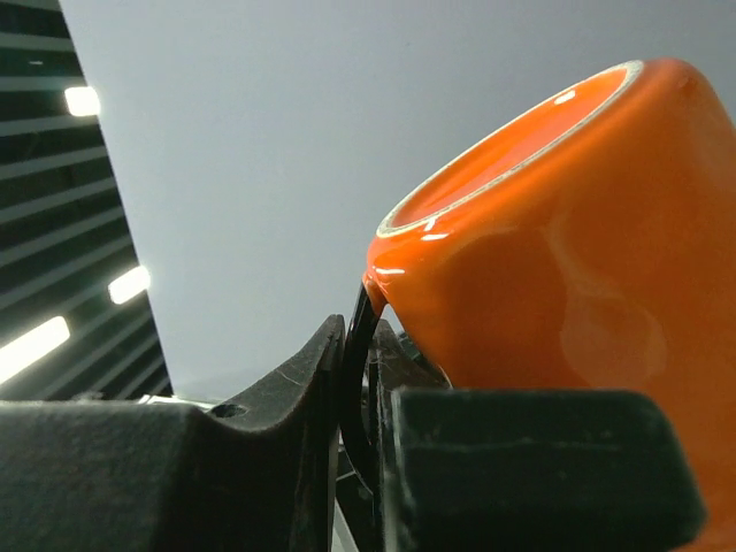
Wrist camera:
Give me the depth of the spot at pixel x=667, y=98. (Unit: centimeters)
roughly 9 cm
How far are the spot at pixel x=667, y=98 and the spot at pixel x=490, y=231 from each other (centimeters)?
roughly 4 cm
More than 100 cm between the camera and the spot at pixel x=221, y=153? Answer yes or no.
no
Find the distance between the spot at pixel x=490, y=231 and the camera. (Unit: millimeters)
roughly 88 mm
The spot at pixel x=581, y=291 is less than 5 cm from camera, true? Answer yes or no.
no
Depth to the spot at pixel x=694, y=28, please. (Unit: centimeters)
roughly 45 cm
